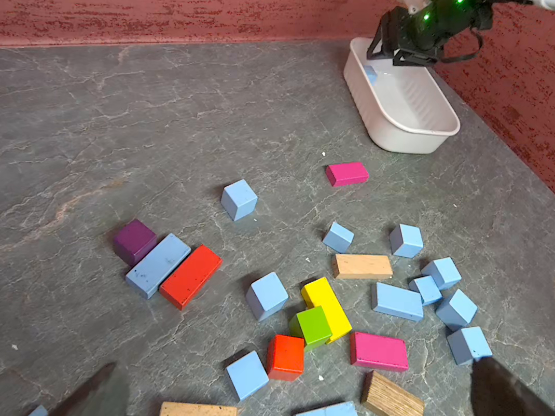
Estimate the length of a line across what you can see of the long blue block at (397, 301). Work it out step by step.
Actual span ≈ 6.4 cm
Opposite edges: (372, 295), (422, 307)
Apparent span = √((422 - 372)² + (307 - 295)²) = 51 px
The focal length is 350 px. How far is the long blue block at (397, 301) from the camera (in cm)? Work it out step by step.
Depth = focal length × actual span / apparent span = 350 × 6.4 / 51 = 43.9 cm
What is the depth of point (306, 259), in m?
0.43
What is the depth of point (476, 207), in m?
0.59
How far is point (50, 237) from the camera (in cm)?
35.0
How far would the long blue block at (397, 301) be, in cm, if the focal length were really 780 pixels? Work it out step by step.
Depth = focal length × actual span / apparent span = 780 × 6.4 / 51 = 97.9 cm
